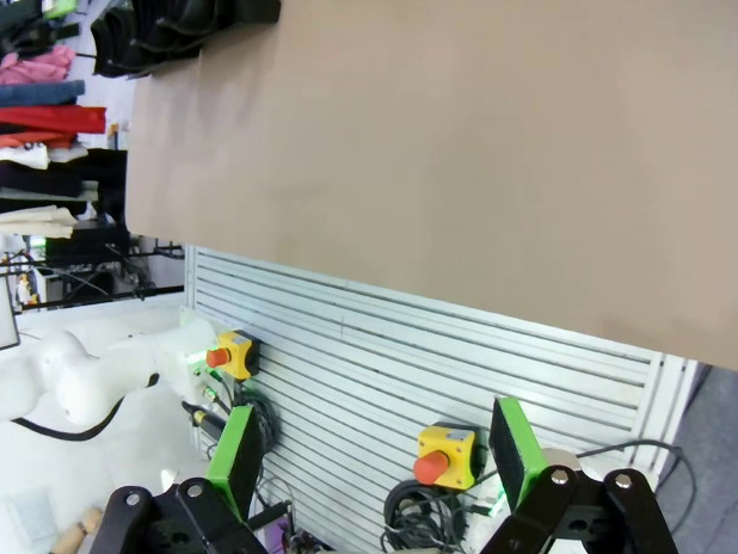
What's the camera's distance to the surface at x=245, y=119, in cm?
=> Around 62.0 centimeters.
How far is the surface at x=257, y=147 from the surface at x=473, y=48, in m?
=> Around 0.347 meters.
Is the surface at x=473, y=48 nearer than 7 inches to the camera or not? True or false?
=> False.
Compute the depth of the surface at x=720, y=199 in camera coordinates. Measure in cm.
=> Around 27.5 centimeters.
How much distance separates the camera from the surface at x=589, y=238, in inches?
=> Around 13.9 inches.
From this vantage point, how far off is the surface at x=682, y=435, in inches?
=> Around 38.4 inches.
